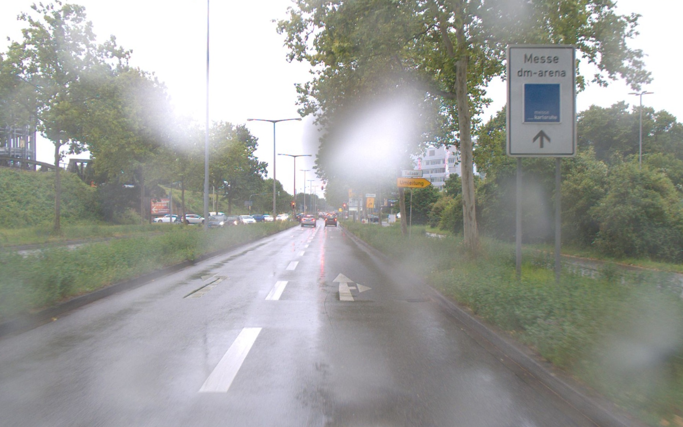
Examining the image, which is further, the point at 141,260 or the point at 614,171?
the point at 614,171

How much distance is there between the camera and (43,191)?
211 feet

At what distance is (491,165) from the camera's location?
1024cm

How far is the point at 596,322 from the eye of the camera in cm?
582

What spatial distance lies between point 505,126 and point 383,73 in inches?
379

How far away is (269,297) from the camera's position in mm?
11548

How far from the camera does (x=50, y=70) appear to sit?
33.7 m

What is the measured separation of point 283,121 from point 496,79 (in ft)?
169

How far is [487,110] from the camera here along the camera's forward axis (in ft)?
33.4

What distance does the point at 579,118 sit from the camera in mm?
10044

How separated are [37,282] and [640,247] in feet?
62.7

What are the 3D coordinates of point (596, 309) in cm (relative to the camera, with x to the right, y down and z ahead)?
(260, 93, 645)

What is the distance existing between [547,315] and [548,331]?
56 centimetres

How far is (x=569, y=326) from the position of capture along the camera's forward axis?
5.93 m

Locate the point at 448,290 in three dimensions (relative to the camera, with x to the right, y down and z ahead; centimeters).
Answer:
(193, 133, 1138)

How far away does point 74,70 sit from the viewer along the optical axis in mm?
29512

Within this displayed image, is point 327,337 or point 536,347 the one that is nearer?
point 536,347

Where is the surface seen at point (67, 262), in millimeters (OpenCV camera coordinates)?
(-4418, 748, 10161)

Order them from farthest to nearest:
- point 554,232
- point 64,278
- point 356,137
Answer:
1. point 356,137
2. point 554,232
3. point 64,278

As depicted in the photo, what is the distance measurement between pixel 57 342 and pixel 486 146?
7248mm

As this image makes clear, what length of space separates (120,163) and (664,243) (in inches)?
1400

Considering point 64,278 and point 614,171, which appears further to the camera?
point 614,171

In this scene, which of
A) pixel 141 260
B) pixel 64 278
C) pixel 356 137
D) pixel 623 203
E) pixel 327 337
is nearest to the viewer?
pixel 327 337
